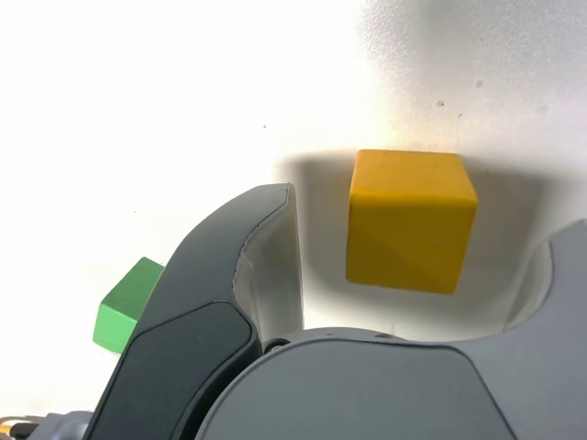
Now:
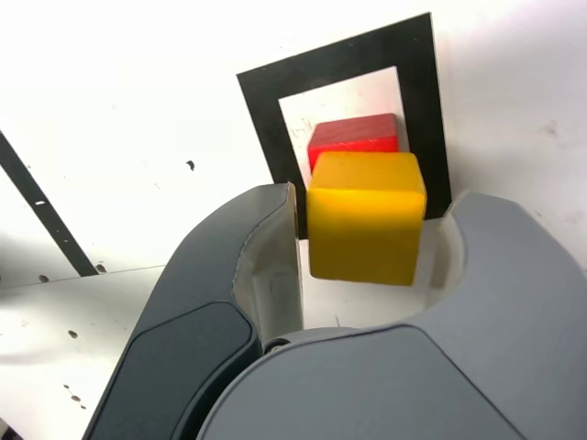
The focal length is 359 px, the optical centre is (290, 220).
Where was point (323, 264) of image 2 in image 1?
moved
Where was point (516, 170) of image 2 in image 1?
out of view
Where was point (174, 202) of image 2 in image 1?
out of view
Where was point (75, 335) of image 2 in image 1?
out of view
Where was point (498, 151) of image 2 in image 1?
out of view
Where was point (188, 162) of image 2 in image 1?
out of view
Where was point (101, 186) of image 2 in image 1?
out of view
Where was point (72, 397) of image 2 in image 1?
out of view
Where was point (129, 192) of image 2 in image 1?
out of view
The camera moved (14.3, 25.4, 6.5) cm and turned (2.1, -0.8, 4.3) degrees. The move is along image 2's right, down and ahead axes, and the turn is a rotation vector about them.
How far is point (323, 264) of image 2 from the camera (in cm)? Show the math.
Same point in image 1: it moved, so can't triangulate
Depth: about 12.9 cm
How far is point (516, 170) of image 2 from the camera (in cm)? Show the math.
Same point in image 1: out of view, so can't triangulate
Depth: about 18.6 cm
